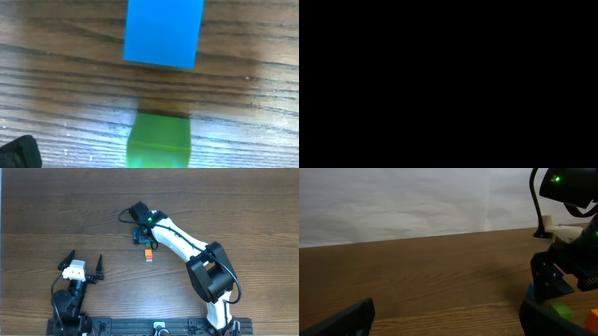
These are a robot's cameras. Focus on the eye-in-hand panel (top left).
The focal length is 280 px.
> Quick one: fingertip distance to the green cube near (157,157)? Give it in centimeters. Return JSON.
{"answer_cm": 1.7}
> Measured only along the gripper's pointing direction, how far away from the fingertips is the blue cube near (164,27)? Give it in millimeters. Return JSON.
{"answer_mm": 22}
